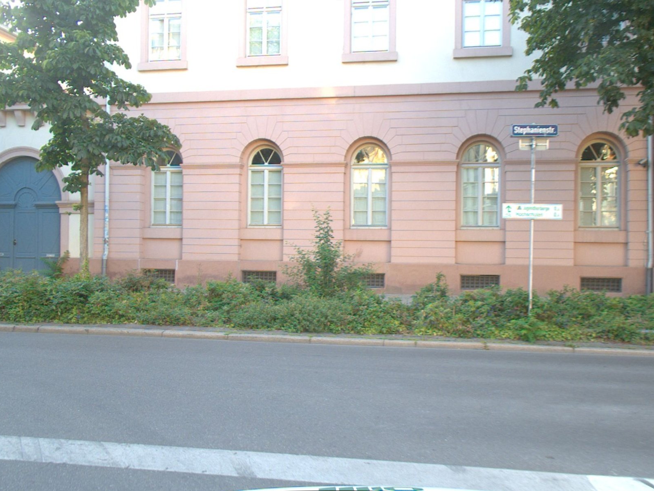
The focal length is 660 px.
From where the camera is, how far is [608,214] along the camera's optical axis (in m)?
17.5

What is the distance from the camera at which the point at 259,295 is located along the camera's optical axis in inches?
568

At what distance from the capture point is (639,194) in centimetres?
1683

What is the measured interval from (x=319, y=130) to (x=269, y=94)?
1.80 metres

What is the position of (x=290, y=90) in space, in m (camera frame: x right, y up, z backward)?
(-1.02, 4.18, -18.65)

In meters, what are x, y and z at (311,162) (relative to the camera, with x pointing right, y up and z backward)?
(-0.43, 2.23, -18.53)

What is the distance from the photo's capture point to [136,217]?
19.7m

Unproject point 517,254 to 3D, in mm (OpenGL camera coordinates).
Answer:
(5056, -232, -17424)

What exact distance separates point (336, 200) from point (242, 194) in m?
2.80

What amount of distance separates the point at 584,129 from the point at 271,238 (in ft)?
29.4

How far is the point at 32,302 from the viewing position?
1312cm

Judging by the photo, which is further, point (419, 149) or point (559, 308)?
point (419, 149)

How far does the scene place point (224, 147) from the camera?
1912 cm

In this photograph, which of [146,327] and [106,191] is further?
[106,191]

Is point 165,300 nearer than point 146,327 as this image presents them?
No

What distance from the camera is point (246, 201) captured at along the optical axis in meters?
19.3

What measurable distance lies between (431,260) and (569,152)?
14.7 feet

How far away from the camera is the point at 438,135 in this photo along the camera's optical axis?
704 inches

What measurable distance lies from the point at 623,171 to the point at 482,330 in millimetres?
8343

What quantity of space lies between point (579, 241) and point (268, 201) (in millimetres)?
8690

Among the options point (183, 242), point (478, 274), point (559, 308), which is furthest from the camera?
point (183, 242)

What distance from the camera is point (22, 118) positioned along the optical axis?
20880 mm

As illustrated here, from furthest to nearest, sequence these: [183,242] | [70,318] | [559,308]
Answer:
[183,242] > [70,318] > [559,308]
